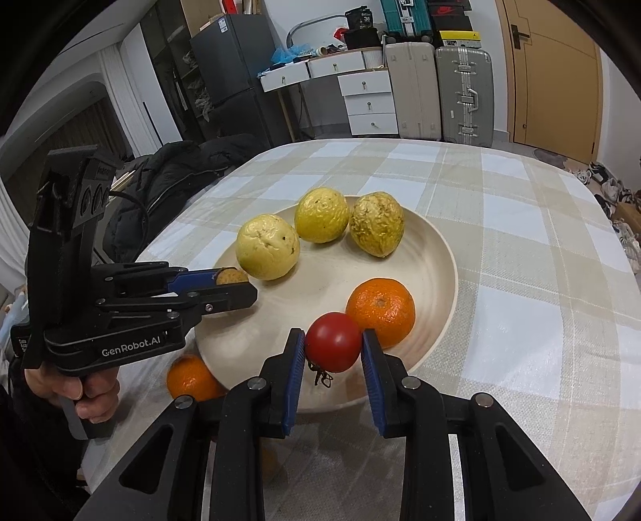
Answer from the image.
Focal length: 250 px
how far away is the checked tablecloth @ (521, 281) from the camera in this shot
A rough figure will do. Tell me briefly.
15 cm, roughly.
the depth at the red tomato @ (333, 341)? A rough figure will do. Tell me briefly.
Depth: 11 cm.
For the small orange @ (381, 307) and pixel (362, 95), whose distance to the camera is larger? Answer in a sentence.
Pixel (362, 95) is the more distant one.
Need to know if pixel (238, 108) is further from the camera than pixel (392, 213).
Yes
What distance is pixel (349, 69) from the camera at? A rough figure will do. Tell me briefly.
119 cm or so.
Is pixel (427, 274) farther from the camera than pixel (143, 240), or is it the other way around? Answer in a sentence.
Pixel (143, 240) is further away.
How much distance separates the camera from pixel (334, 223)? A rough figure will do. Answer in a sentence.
It's about 20 cm away.
